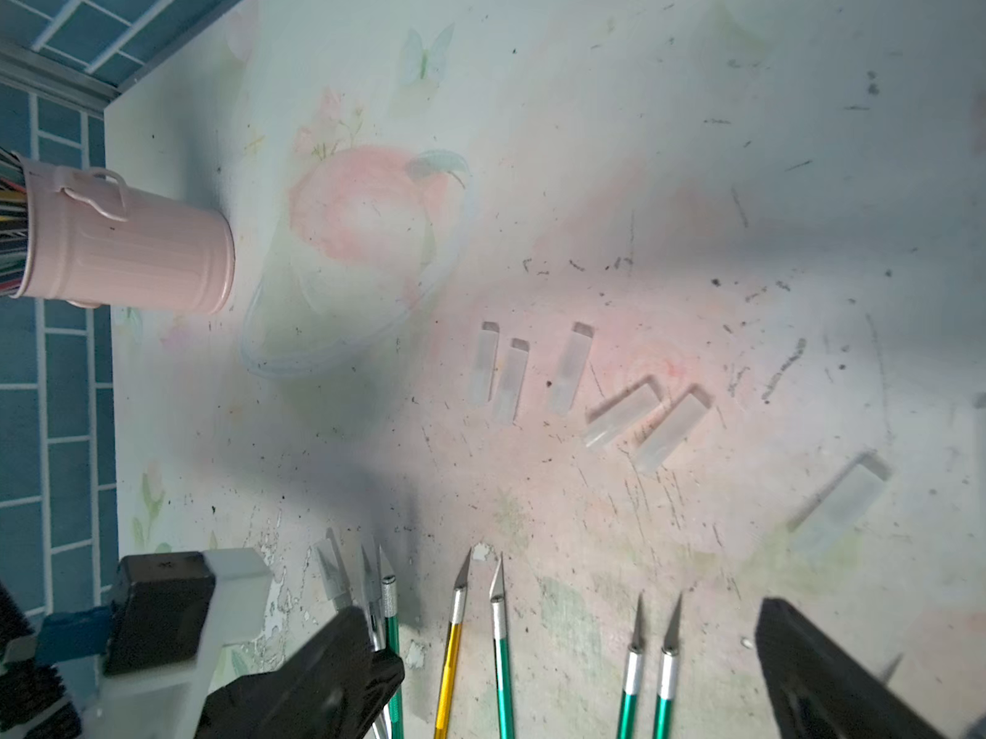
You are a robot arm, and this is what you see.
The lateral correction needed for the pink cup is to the left.
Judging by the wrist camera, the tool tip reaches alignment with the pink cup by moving up.
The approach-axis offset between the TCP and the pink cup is 25.1 cm.
